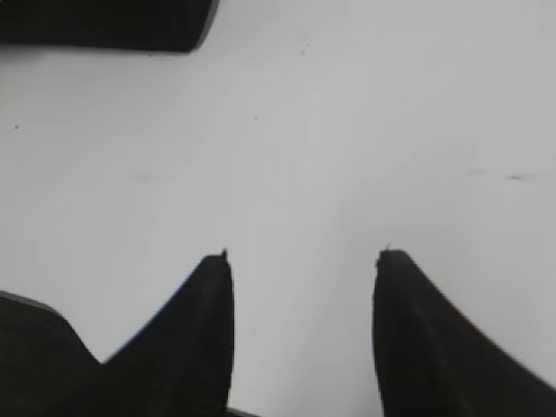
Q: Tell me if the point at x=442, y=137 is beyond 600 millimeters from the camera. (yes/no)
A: no
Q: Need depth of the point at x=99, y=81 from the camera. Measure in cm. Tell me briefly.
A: The range from the camera to the point at x=99, y=81 is 39.7 centimeters.
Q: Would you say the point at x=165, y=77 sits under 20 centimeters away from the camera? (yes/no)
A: no
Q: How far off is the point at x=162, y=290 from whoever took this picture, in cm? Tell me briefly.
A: Measured from the camera, the point at x=162, y=290 is 32.9 centimeters away.
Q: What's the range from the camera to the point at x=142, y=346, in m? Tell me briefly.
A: The point at x=142, y=346 sits 0.086 meters from the camera.
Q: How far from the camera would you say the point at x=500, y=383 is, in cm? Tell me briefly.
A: In this image, the depth of the point at x=500, y=383 is roughly 7.5 centimeters.
